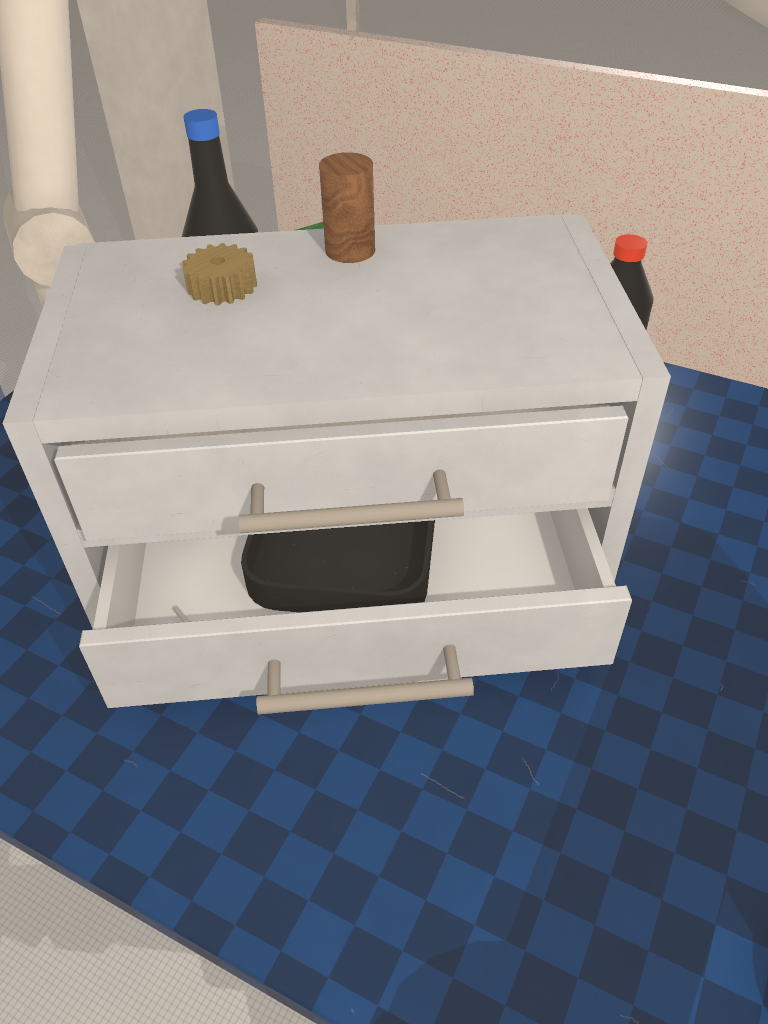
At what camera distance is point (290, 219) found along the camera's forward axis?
54.34 inches

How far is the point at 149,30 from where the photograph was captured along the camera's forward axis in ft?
6.304

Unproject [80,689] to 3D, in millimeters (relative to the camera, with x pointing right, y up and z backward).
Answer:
(-250, -146, -700)

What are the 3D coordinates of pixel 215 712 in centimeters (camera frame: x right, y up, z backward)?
(-13.5, -16.1, -68.3)

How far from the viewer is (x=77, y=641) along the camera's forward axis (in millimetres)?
734

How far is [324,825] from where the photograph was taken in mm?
616

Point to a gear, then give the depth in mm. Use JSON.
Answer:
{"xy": [219, 274], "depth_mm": 559}

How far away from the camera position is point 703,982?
0.540 m

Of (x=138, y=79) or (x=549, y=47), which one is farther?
(x=549, y=47)

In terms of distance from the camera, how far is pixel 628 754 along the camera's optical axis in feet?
2.135

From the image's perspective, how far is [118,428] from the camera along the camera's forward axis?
19.52 inches

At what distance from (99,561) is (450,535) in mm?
260

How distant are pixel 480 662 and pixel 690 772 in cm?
20.8

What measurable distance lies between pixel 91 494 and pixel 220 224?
1.315ft

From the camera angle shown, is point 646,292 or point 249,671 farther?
point 646,292

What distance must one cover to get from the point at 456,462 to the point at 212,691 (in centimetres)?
21.9

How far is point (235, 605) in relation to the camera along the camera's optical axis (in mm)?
618

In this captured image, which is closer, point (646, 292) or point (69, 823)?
point (69, 823)
